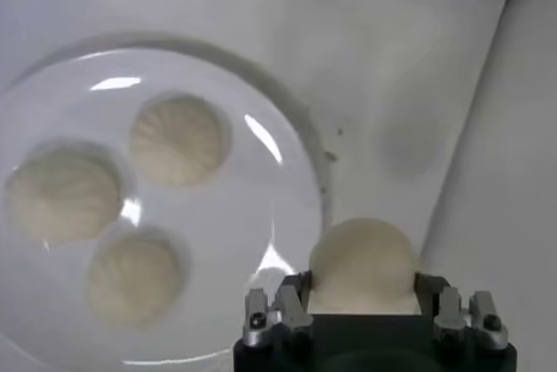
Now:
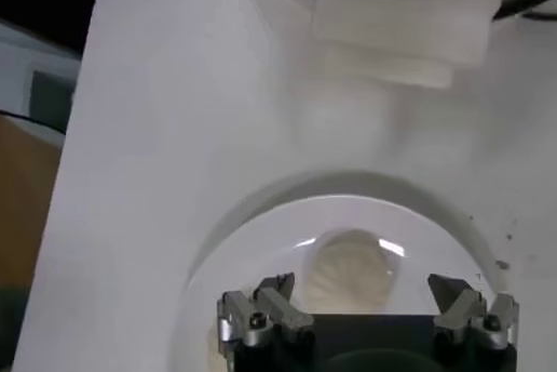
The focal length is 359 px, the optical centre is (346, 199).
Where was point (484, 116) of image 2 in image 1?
[333, 15]
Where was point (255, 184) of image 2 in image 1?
[84, 24]
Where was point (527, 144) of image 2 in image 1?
[368, 51]
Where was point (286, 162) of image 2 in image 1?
[124, 10]
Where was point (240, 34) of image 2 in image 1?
out of view
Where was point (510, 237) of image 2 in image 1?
[340, 132]
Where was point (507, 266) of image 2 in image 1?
[335, 158]
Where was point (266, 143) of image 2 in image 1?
out of view
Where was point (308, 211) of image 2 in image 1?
[139, 59]
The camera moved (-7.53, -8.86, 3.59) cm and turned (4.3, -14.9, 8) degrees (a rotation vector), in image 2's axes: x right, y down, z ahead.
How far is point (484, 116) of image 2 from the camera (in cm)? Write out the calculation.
Match in image 1: (333, 15)
Lens distortion: small
Without the rotation = (333, 15) rotated by (-4.3, 14.9, -8) degrees = (403, 42)
Disparity in x = 403 − 484 = -81 px
Pixels from centre = 403 − 346 = 57 px
Depth = (focal length × move right − pixels from centre × move ahead) ÷ disparity = (359 × (-7.53) − 57 × 3.59) ÷ (-81) = (-2703.27 − 204.63) ÷ (-81) = -2907.9 ÷ (-81) = 35.9 cm
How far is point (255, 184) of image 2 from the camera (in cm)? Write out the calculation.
Match in image 1: (84, 24)
Lens distortion: small
Without the rotation = (84, 24) rotated by (-4.3, 14.9, -8) degrees = (196, 103)
Disparity in y = 103 − 184 = -81 px
Pixels from centre = 103 − 199 = -96 px
Depth = (focal length × move down − pixels from centre × move ahead) ÷ disparity = (359 × (-8.86) − (-96) × 3.59) ÷ (-81) = (-3180.74 − (-344.64)) ÷ (-81) = -2836.1 ÷ (-81) = 35.0 cm
